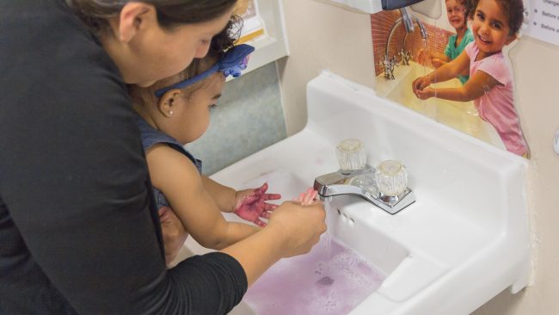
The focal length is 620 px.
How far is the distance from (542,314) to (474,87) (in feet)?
1.16

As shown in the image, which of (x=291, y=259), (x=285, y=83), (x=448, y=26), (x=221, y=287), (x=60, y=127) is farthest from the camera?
(x=285, y=83)

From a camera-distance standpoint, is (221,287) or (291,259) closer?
(221,287)

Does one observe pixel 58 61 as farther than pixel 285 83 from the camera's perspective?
No

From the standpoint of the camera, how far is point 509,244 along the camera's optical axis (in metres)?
0.83

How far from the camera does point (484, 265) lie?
81 centimetres

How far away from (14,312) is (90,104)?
0.87 ft

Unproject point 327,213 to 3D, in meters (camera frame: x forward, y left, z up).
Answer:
(0.99, -0.08, -0.09)

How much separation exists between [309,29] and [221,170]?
0.29 meters

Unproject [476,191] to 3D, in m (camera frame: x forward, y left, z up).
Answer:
(0.85, -0.27, -0.05)

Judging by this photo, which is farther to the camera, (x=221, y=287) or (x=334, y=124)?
(x=334, y=124)

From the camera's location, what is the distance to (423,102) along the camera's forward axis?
91cm

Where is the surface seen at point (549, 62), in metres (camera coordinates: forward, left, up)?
(0.70, -0.31, 0.11)

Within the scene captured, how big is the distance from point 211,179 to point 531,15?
1.87ft

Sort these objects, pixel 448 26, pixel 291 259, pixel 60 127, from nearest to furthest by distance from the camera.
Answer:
pixel 60 127
pixel 448 26
pixel 291 259

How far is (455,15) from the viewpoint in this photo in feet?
2.56

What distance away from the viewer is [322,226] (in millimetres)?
843

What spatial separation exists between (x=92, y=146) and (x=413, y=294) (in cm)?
45

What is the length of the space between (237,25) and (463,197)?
0.46 metres

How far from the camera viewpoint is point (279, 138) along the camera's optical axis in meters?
1.29

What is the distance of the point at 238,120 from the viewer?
1196 millimetres

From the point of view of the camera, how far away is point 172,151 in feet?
2.57

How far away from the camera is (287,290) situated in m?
0.95
